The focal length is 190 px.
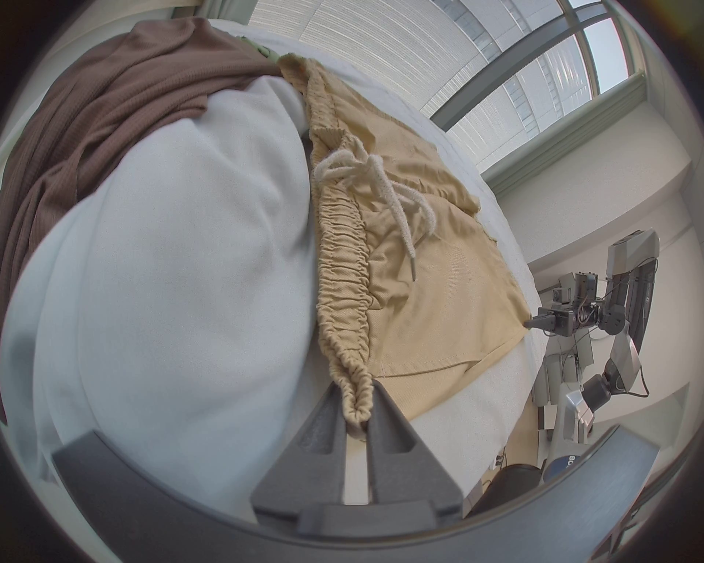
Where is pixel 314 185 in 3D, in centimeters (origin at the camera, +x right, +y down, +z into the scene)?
(-2.5, -6.5, 11.8)

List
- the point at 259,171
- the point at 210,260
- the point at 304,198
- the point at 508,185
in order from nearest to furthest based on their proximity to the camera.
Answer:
the point at 210,260, the point at 259,171, the point at 304,198, the point at 508,185

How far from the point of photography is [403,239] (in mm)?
127

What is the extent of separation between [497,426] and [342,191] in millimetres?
327

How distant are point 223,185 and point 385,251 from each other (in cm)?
9.6

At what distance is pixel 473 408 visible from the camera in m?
0.156

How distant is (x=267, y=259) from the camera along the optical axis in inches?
3.19

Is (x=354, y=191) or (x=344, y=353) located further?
(x=354, y=191)

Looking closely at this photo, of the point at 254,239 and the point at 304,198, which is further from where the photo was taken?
the point at 304,198

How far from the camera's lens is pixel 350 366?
0.074 m

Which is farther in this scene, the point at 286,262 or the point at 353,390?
the point at 286,262

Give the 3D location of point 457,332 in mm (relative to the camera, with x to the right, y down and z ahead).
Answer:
(106, 50, 171)

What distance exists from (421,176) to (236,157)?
237 millimetres

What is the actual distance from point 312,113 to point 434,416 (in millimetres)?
268

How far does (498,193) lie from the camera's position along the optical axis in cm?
144.9

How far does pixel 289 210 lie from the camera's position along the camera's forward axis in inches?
3.90

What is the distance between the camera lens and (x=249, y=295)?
7.0 cm

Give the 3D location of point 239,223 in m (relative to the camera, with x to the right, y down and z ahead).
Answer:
(-0.049, -0.026, 0.074)

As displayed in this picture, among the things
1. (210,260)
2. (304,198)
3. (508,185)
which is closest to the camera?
(210,260)

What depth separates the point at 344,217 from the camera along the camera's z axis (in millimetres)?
111

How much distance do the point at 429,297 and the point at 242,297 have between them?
148 mm

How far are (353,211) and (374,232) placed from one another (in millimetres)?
19

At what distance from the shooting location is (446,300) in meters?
0.177
